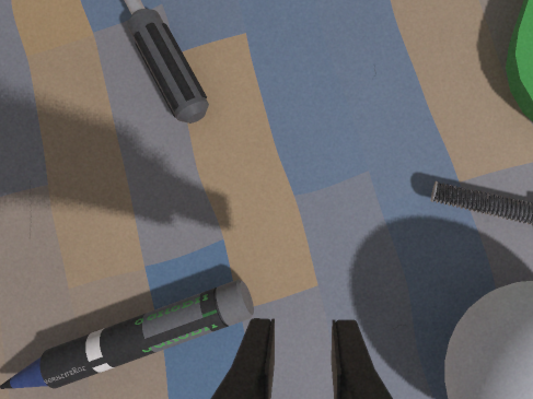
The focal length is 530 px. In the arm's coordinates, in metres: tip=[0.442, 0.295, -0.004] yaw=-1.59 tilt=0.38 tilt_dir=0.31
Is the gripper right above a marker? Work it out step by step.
Marker: at (138, 337)
Spot straight below the gripper: (326, 311)
Error right in the image ≈ -0.065 m
Error up in the image ≈ -0.008 m
Image right, in the arm's axes = (cos(yaw), sin(yaw)) = (cos(-1.59), sin(-1.59)) = (-0.019, -1.000)
Image up, in the arm's axes = (-sin(yaw), cos(yaw)) = (1.000, -0.019)
Move = error right × image right + error up × image up = -0.065 × (-0.019, -1.000) + (-0.008) × (1.000, -0.019) = (-0.007, 0.065) m
Goal = tip + move = (0.442, 0.295) + (-0.007, 0.065) = (0.435, 0.360) m
Length of the move = √((-0.007)² + 0.065²) = 0.065 m
Lined up (within 0.02 m)? 0.065 ≥ 0.02, so no
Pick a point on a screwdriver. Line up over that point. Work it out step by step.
Screwdriver: at (152, 38)
Spot straight below the gripper: (326, 311)
Error right in the image ≈ -0.067 m
Error up in the image ≈ 0.103 m
Image right, in the arm's axes = (cos(yaw), sin(yaw)) = (cos(-1.59), sin(-1.59)) = (-0.019, -1.000)
Image up, in the arm's axes = (-sin(yaw), cos(yaw)) = (1.000, -0.019)
Move = error right × image right + error up × image up = -0.067 × (-0.019, -1.000) + 0.103 × (1.000, -0.019) = (0.104, 0.065) m
Goal = tip + move = (0.442, 0.295) + (0.104, 0.065) = (0.546, 0.360) m
Length of the move = √(0.104² + 0.065²) = 0.123 m
Lined up to begin with (within 0.02 m)? 0.123 ≥ 0.02, so no
